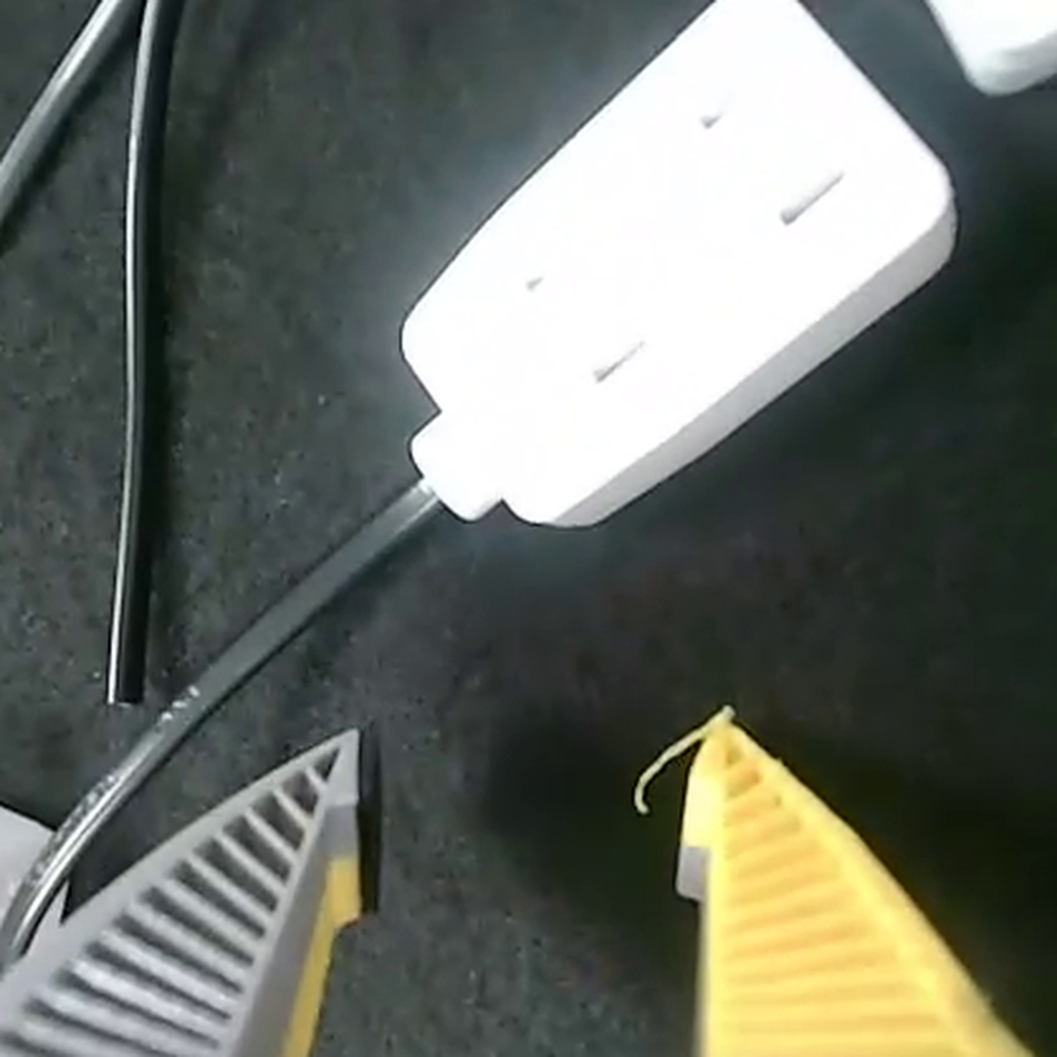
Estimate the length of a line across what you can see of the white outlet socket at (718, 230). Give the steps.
Physical size ≈ 6.4 cm
Endpoints: (430, 485), (877, 91)
Apparent size = √((877 − 430)² + (485 − 91)²) = 596 px
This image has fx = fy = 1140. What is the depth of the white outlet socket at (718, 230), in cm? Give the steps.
Distance = focal length × physical size ÷ apparent size = 1140 × 6.4 ÷ 596 = 12.2 cm
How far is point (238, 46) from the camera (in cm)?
17.4
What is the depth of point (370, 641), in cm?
16.6
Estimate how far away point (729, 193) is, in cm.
12.1
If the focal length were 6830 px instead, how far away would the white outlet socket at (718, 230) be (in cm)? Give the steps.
Distance = focal length × physical size ÷ apparent size = 6830 × 6.4 ÷ 596 = 73.3 cm
